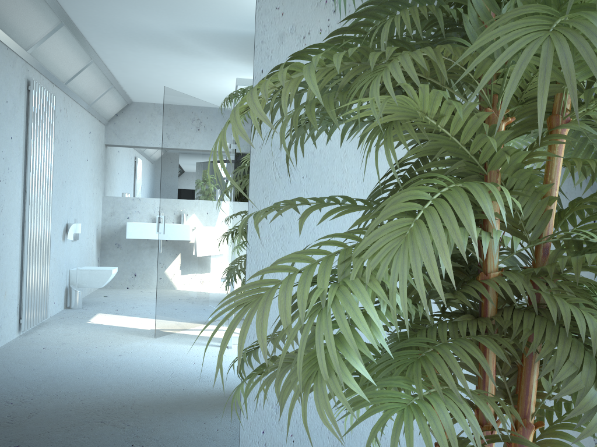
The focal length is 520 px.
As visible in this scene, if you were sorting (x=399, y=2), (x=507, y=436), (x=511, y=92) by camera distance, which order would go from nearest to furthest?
1. (x=511, y=92)
2. (x=507, y=436)
3. (x=399, y=2)

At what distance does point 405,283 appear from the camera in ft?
2.05

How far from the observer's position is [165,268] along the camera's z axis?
6.04ft

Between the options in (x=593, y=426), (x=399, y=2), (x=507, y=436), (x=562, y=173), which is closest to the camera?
(x=593, y=426)

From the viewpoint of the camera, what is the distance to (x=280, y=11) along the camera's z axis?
6.15ft

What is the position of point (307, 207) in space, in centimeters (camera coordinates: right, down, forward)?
(3, -6, 190)

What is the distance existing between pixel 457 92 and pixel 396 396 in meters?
0.97

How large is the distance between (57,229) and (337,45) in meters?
1.30

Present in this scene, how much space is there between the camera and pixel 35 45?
5.79 feet

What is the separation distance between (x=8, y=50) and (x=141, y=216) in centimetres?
71

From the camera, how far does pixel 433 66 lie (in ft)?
2.61

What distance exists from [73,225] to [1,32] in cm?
69

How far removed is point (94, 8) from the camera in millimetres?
1793

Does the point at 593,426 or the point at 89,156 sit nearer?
the point at 593,426

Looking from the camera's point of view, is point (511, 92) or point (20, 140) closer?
point (511, 92)

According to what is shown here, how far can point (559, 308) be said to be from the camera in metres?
0.76

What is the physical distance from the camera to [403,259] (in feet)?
2.09

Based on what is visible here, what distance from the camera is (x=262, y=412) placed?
1885 millimetres

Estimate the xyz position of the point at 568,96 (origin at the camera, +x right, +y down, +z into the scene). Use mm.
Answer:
(428, -202, 821)

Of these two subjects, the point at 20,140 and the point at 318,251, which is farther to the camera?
the point at 20,140

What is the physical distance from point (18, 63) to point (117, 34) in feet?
1.13

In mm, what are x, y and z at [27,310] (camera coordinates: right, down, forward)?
(-928, 299, 1772)

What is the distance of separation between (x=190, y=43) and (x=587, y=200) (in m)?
1.43
